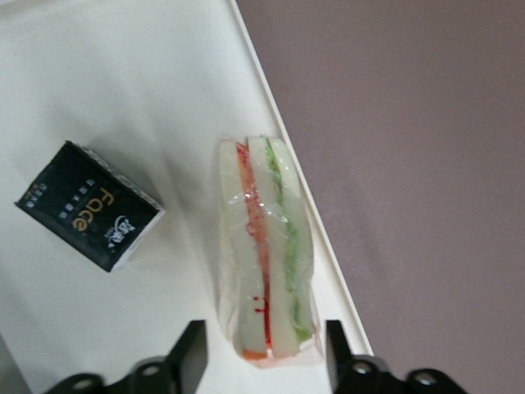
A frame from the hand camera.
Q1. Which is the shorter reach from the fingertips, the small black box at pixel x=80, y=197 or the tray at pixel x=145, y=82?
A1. the small black box

